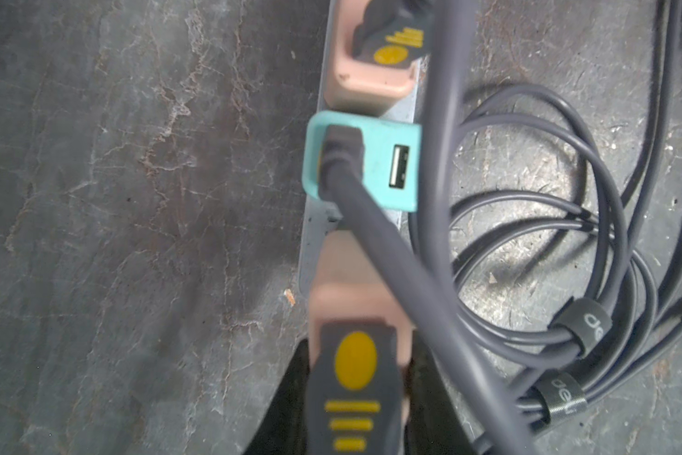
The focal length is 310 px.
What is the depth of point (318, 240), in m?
0.139
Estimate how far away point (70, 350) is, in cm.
16.2
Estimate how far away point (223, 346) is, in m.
0.166
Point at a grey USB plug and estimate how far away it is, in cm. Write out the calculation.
Pixel: (353, 394)
Edges: (305, 394), (404, 394)
Size in the image = 404 - 305 = 99 px
Physical size ≈ 2.0 cm
Distance = focal length * physical size / size in the image = 310 * 2.0 / 99 = 6.3 cm
